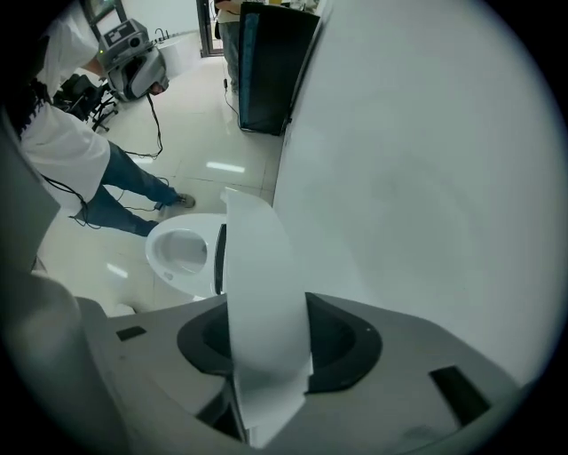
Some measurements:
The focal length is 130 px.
Judging by eye, point (267, 167) is 112.1 centimeters from the camera.
The photo places point (257, 160) at a depth of 111.3 centimeters.
Point (265, 196) lies at roughly 108.5 centimeters from the camera.
Relative to the camera, point (202, 139) sits at a depth of 103.9 centimeters.
The estimated depth of point (248, 166) from the camera is 109.0 centimeters.
The distance between the lens and point (266, 108) is 91.8 centimeters.
